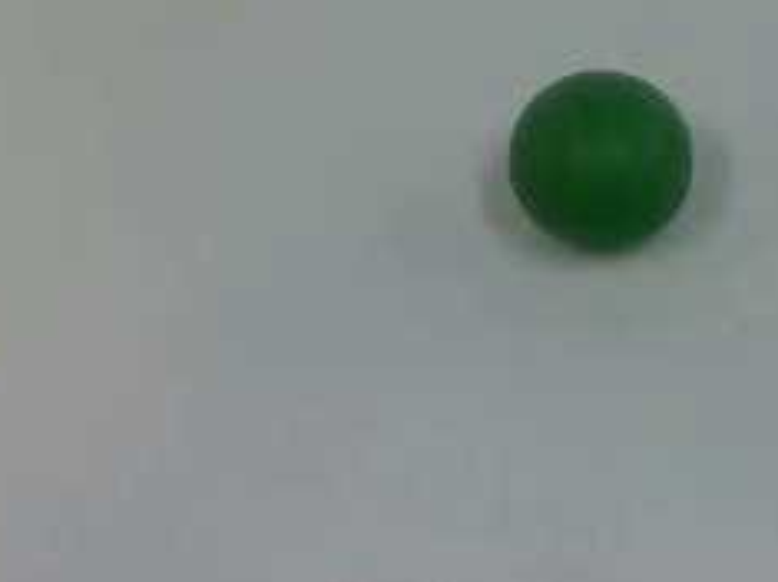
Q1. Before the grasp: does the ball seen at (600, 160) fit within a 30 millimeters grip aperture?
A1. no

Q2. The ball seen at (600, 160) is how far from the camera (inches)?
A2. about 18.5 inches

